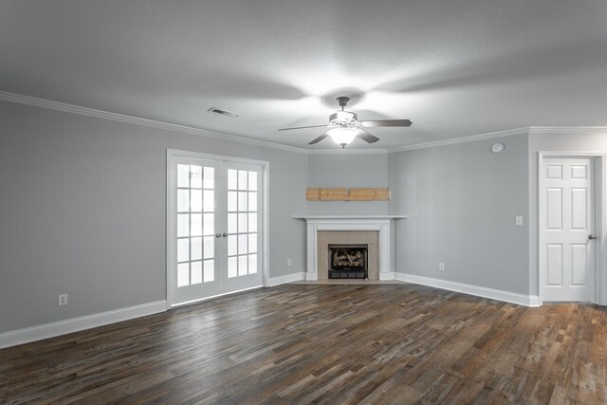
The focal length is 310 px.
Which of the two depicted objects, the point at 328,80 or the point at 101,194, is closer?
the point at 328,80

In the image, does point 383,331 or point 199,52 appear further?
point 383,331

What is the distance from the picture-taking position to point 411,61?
2238 mm

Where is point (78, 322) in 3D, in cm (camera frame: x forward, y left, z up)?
(335, 242, -129)

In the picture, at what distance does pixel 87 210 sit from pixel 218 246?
68.1 inches

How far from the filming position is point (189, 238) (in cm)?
431

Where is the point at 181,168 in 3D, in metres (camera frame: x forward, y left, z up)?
(4.25, 1.66, 0.47)

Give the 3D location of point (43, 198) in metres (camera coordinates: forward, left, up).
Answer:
(3.17, 2.65, 0.04)

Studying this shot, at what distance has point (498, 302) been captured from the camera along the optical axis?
14.3 ft

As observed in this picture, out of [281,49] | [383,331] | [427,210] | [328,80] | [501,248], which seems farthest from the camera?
[427,210]

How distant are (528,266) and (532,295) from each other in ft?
1.25

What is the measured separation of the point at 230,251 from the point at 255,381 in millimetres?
2588

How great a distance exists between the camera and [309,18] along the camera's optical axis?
174 centimetres

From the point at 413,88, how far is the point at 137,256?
11.8ft

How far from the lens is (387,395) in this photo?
223 cm

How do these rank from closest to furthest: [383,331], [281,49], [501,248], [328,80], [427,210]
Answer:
[281,49] < [328,80] < [383,331] < [501,248] < [427,210]

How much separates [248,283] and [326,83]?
11.4ft

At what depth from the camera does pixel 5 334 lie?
2943 mm

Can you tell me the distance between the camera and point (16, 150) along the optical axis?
9.90ft

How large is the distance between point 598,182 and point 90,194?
21.0ft

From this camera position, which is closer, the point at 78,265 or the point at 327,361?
the point at 327,361

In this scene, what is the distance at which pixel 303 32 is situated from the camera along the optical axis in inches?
73.7

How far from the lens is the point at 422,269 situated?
17.5 ft
